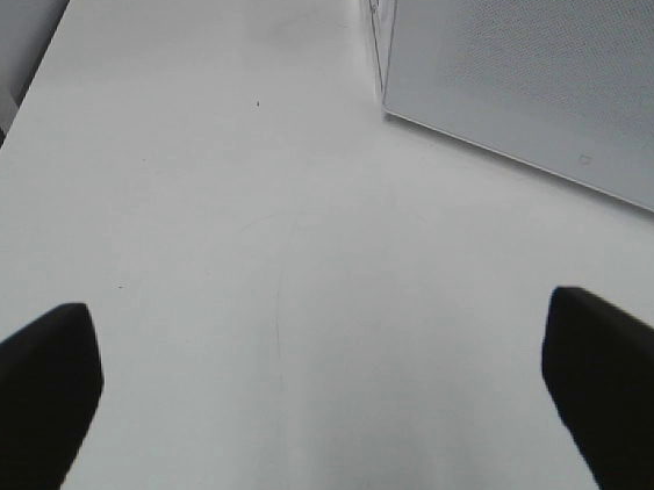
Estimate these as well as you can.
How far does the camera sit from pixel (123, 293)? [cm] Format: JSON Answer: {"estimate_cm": 42.0}
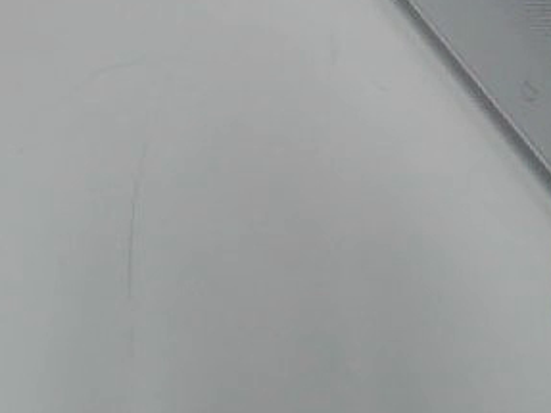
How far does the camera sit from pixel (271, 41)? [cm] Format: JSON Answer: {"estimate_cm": 47.3}
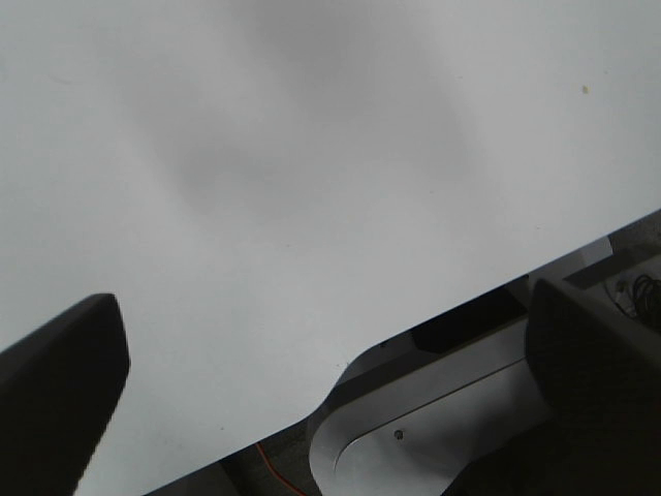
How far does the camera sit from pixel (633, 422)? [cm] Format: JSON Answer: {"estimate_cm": 8.7}
